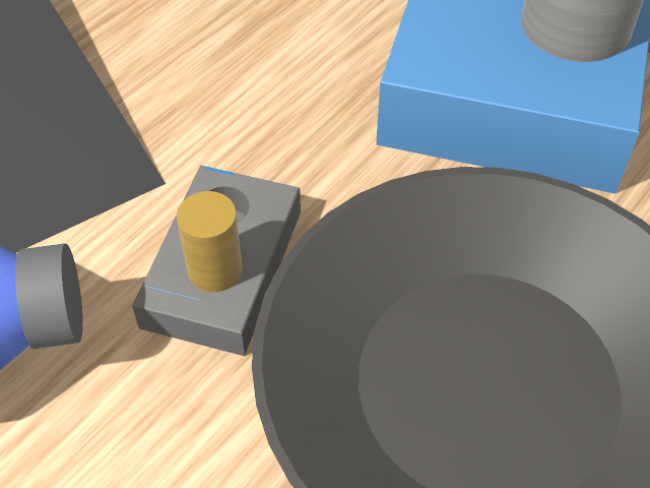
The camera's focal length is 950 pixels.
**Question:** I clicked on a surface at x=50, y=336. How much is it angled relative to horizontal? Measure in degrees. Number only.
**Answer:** 86

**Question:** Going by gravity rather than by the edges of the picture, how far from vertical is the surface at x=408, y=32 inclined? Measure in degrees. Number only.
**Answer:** 90

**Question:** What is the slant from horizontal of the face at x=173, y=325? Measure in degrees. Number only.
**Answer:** 90

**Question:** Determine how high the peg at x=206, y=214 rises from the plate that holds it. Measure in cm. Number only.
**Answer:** 2.9

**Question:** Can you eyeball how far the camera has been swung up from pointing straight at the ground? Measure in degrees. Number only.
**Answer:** 36

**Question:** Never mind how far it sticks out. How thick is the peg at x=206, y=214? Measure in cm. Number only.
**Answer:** 1.8

